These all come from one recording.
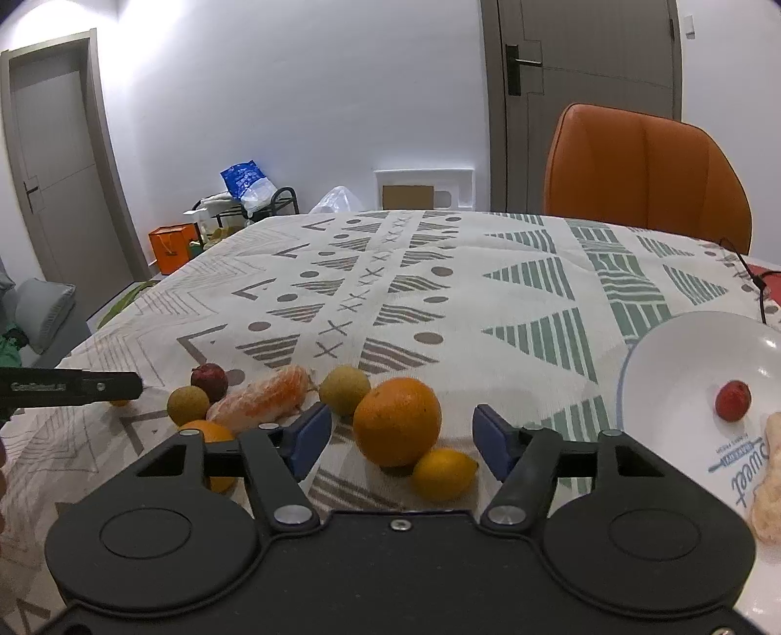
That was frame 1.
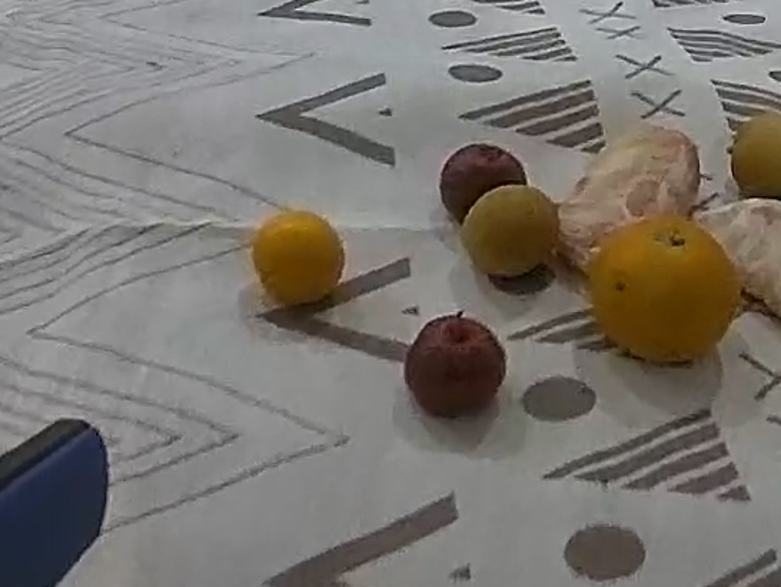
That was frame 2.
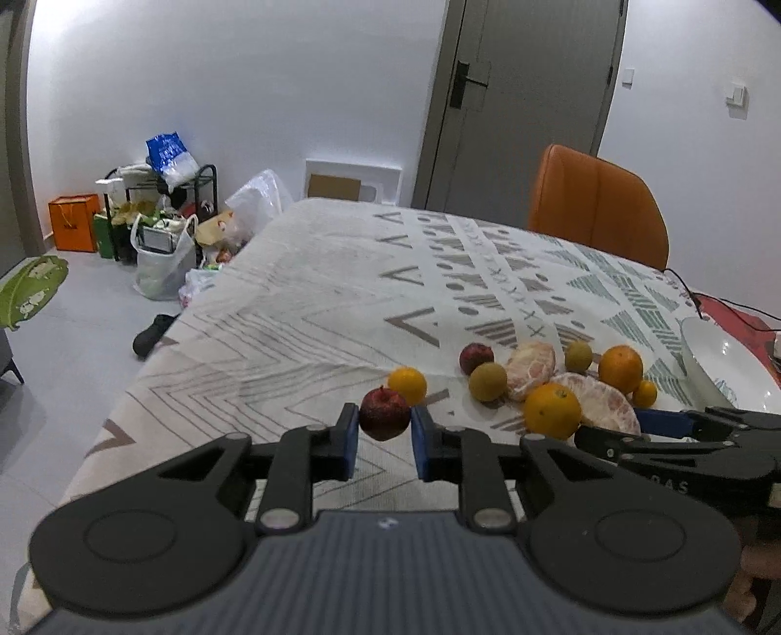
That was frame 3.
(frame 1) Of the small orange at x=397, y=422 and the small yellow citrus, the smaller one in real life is the small yellow citrus.
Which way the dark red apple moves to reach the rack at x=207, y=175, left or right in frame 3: left.
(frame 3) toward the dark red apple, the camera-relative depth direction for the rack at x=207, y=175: closer
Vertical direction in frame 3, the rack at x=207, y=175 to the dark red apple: down.
